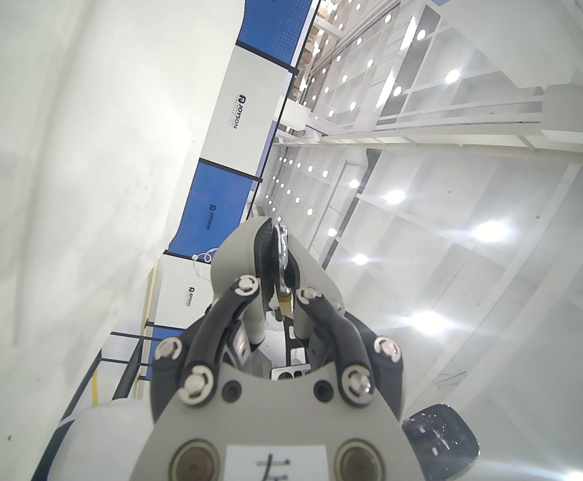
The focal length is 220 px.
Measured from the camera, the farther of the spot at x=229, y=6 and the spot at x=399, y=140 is the spot at x=399, y=140.
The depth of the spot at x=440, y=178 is six hundred seventy-eight centimetres.
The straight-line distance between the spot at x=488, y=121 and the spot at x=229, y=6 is seven hundred forty-six centimetres.
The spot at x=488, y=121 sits four hundred ninety-eight centimetres from the camera.
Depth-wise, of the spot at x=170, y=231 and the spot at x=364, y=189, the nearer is the spot at x=170, y=231.
